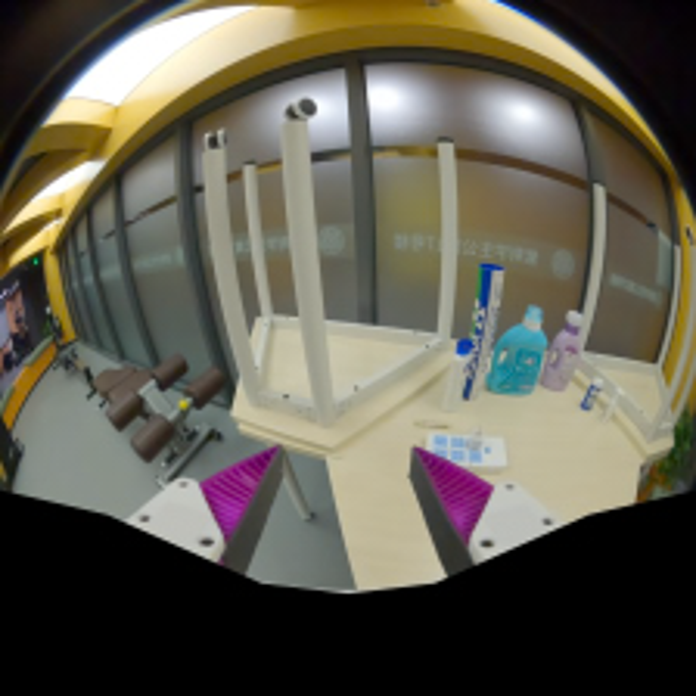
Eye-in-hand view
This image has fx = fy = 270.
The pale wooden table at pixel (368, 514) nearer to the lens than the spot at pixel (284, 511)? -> yep
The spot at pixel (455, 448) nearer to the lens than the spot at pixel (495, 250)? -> yep
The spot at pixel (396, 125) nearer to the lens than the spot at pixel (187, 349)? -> yep
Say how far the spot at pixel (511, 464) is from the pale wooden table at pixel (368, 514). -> 14.2 inches
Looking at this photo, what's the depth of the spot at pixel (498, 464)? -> 19.8 inches
